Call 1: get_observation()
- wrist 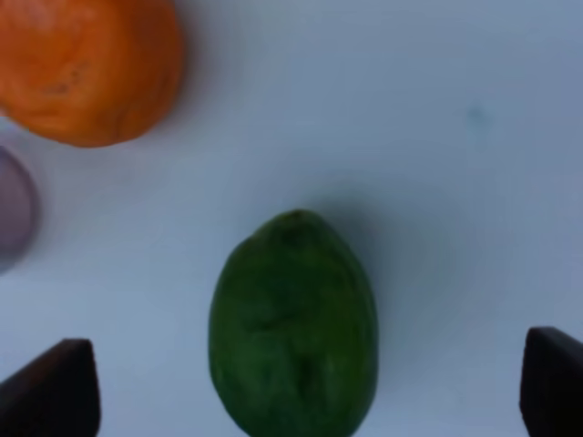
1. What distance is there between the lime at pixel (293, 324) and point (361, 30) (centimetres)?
About 12.3 cm, straight-line.
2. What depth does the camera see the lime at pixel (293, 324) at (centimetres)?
It's roughly 17.8 cm from the lens.
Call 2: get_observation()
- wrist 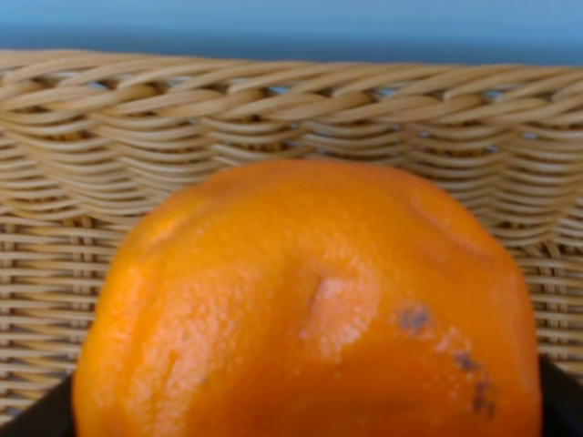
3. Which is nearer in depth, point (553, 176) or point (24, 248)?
That would be point (553, 176).
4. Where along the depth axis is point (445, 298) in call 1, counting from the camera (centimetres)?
I'd estimate 23.3 cm.
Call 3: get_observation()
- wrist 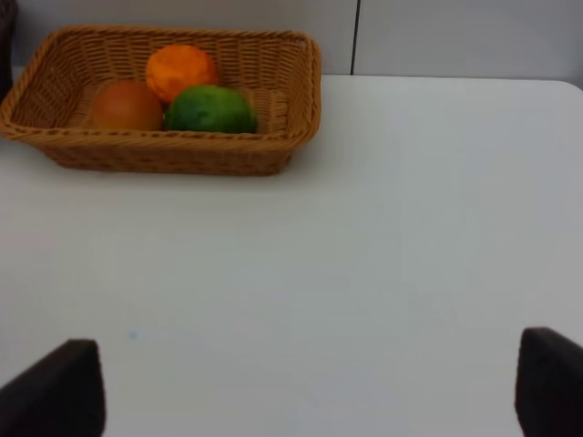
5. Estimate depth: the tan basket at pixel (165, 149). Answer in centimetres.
It's about 49.5 cm away.
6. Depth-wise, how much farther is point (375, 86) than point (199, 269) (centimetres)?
Looks like 18.7 cm.
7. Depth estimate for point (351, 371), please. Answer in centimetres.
Depth: 41.4 cm.
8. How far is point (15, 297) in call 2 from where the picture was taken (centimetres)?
18.4 cm, roughly.
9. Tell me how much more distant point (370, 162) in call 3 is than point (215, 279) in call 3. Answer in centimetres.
My estimate is 10.1 cm.
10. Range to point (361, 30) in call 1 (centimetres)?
About 22.5 cm.
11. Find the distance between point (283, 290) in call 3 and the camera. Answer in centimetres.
Its depth is about 46.2 cm.
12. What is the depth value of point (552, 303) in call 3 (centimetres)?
Roughly 45.6 cm from the viewpoint.
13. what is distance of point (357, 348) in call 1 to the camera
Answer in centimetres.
Around 18.4 cm.
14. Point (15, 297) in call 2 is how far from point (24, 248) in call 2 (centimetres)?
I'd say 1.7 cm.
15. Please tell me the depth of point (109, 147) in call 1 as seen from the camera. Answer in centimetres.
That's 24.4 cm.
